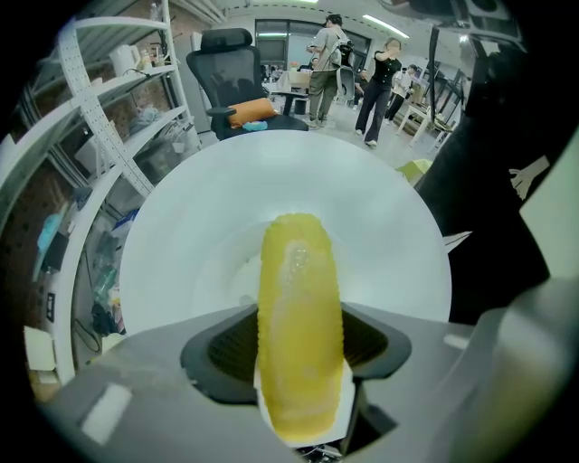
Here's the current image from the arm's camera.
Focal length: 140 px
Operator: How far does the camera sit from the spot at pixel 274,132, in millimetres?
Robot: 262 millimetres
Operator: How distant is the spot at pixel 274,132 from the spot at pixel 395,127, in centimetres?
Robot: 403 centimetres
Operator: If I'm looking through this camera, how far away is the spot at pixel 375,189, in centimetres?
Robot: 21 centimetres
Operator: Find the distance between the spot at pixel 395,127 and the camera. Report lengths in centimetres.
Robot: 234 centimetres
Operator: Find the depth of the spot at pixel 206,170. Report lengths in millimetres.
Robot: 199 millimetres
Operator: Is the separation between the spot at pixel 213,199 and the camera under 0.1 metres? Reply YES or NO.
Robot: NO
